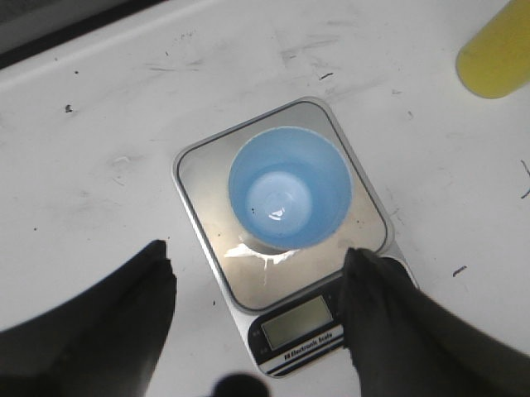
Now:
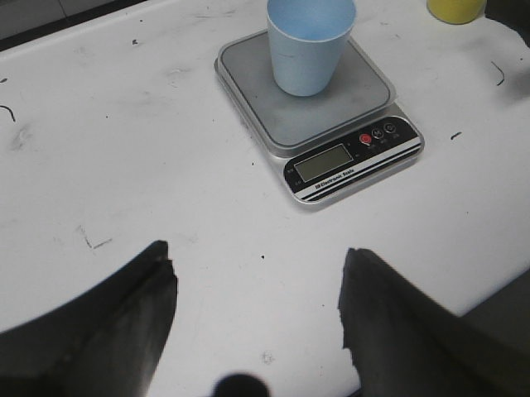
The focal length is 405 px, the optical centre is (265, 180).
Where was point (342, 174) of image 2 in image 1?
[317, 340]
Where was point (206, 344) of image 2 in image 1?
out of view
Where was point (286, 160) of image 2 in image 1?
[251, 318]
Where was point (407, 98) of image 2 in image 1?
[410, 212]
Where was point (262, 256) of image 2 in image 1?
out of view
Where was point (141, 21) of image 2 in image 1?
[76, 72]
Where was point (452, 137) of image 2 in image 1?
[454, 273]
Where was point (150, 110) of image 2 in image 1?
[88, 220]
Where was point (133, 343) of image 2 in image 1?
on the gripper
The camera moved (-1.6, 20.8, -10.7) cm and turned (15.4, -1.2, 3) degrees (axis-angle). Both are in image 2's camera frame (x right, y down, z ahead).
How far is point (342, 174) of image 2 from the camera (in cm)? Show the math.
Match in image 1: (317, 340)
Lens distortion: small
Without the rotation = (317, 340) rotated by (-15.4, 1.2, -3) degrees = (348, 482)
Shift in y = 482 - 174 = 308 px
Pixels from centre = 482 - 180 = 302 px
Depth = (focal length * move down - pixels from centre * move ahead) / shift = (405 * 20.8 - 302 * (-10.7)) / 308 = (8424 - (-3231.4)) / 308 = 11655.4 / 308 = 37.8 cm
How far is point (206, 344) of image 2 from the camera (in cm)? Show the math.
Match in image 1: out of view, so can't triangulate
Depth ~ 32.5 cm
